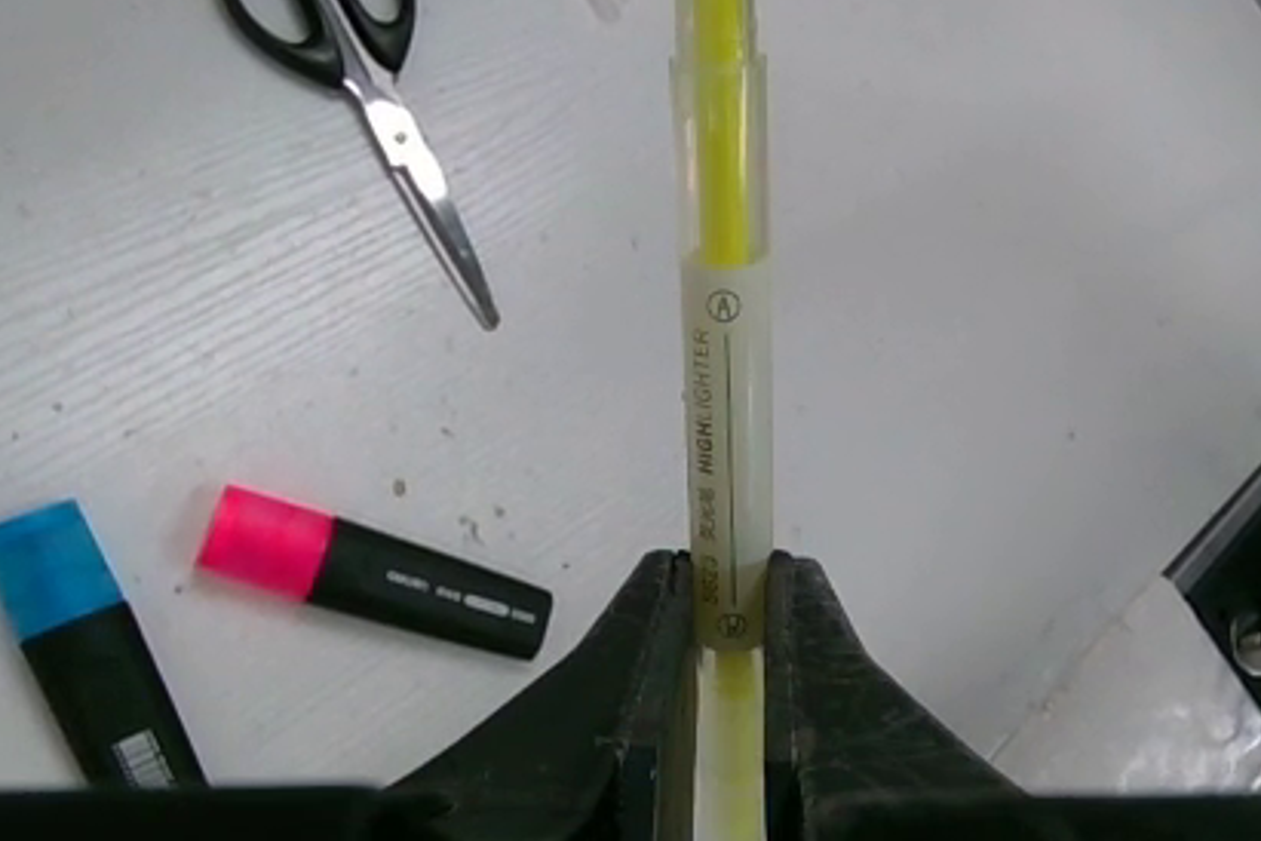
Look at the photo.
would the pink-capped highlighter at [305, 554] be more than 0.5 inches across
yes
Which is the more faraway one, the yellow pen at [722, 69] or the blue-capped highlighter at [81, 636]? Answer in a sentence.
Seen from the camera, of the yellow pen at [722, 69] and the blue-capped highlighter at [81, 636] the further one is the blue-capped highlighter.
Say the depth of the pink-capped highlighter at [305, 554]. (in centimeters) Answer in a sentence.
Along the camera's viewing axis, the pink-capped highlighter at [305, 554] is 35 centimeters out.
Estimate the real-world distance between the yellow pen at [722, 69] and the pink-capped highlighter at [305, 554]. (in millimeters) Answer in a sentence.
A straight line from the yellow pen at [722, 69] to the pink-capped highlighter at [305, 554] would be 277 millimeters long.
